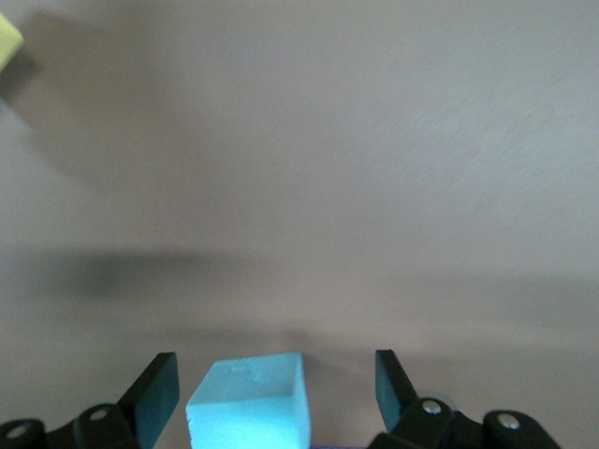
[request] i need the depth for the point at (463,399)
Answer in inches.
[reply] 10
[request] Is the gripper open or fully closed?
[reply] Open
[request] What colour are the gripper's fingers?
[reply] Black
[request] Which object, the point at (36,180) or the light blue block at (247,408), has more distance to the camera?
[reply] point at (36,180)
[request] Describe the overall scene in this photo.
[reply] A robot gripper's two fingers reach in from the bottom edge, with a block between them. Another piece peeks in at the top left corner. The rest is a plain, pale greyish surface with soft shadows.
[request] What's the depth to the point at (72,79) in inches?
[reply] 10
